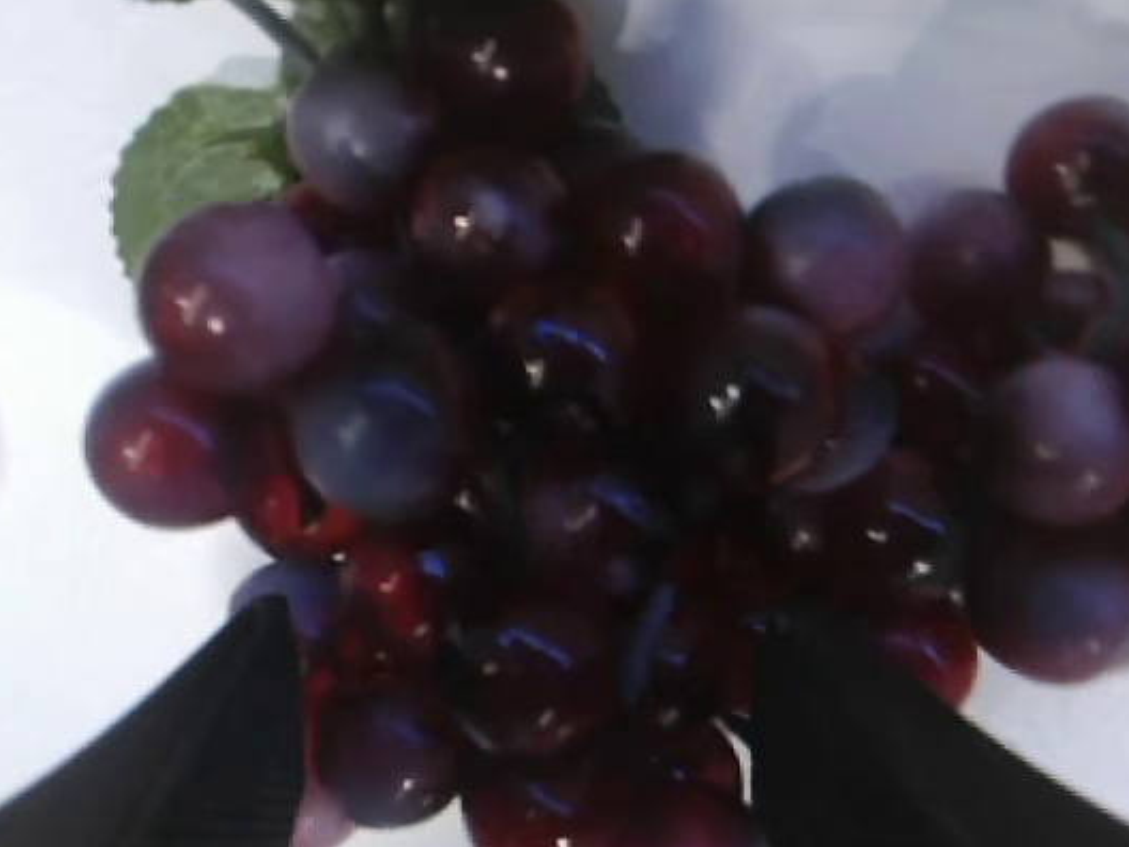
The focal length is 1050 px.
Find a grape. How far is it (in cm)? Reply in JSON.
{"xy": [238, 289], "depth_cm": 9.5}
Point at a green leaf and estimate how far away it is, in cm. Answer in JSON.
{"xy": [210, 146], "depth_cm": 15.2}
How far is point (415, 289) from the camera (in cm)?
11.2
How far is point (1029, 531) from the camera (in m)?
0.121
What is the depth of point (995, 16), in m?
0.150
